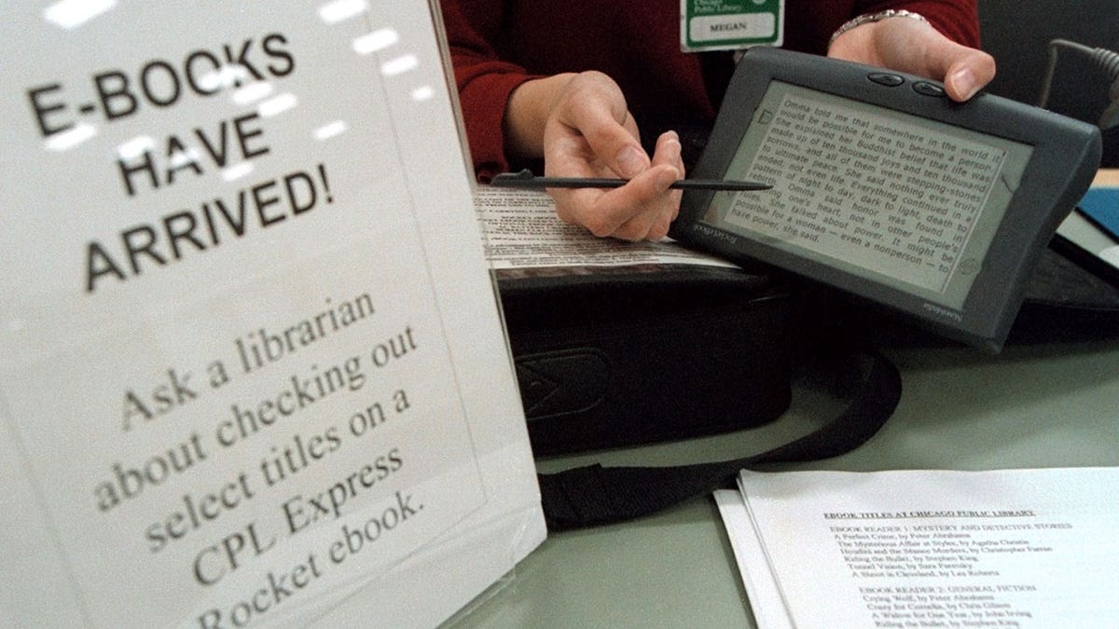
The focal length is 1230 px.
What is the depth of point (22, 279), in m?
0.384
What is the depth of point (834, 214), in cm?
61.5
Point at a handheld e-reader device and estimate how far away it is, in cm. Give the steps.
Pixel: (889, 185)
Edge pixels: (704, 149), (1059, 220)
Apparent size = sqrt((1059 - 704)^2 + (220 - 149)^2) = 362 px
Real size: about 17.9 cm
Distance = focal length * real size / apparent size = 1230 * 17.9 / 362 = 60.8 cm
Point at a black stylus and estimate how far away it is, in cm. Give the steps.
Pixel: (614, 184)
Edge pixels: (490, 182), (772, 185)
Apparent size = sqrt((772 - 490)^2 + (185 - 182)^2) = 282 px
Real size: about 14.4 cm
Distance = focal length * real size / apparent size = 1230 * 14.4 / 282 = 62.8 cm
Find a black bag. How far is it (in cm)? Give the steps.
Pixel: (666, 378)
Edge pixels: (518, 375), (897, 378)
Apparent size = sqrt((897 - 518)^2 + (378 - 375)^2) = 379 px
Real size: about 18.2 cm
Distance = focal length * real size / apparent size = 1230 * 18.2 / 379 = 59.1 cm
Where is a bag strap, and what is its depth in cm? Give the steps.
Pixel: (698, 480)
Edge pixels: (547, 517), (900, 396)
Apparent size = sqrt((900 - 547)^2 + (517 - 396)^2) = 373 px
Real size: about 17.4 cm
Distance = focal length * real size / apparent size = 1230 * 17.4 / 373 = 57.4 cm
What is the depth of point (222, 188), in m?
0.415
